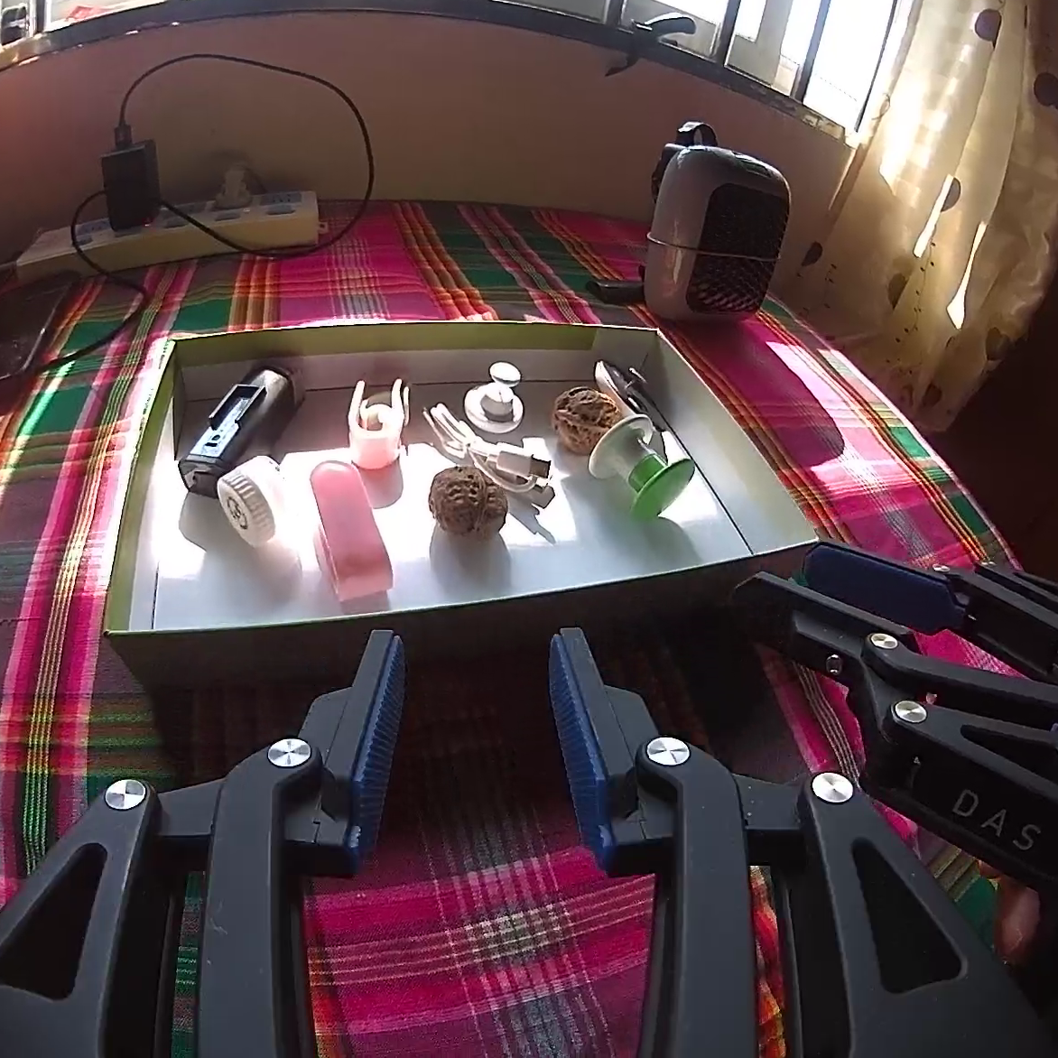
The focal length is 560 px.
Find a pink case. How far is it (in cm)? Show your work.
Pixel: (350, 546)
Opposite edges: (317, 539), (374, 520)
Apparent size = sqrt((374 - 317)**2 + (539 - 520)**2) = 60 px
True size ~ 1.9 cm
Depth = focal length * true size / apparent size = 560 * 1.9 / 60 = 17.7 cm
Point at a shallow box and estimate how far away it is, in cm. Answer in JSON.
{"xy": [200, 607], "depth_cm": 16.7}
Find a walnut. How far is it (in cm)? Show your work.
Pixel: (466, 501)
Opposite edges: (428, 496), (507, 507)
Apparent size = sqrt((507 - 428)**2 + (507 - 496)**2) = 80 px
True size ~ 2.8 cm
Depth = focal length * true size / apparent size = 560 * 2.8 / 80 = 19.6 cm
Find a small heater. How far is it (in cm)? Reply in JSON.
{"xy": [722, 208], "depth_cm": 30.1}
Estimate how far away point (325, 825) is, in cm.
6.8
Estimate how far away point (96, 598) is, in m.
0.164
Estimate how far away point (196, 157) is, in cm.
39.2
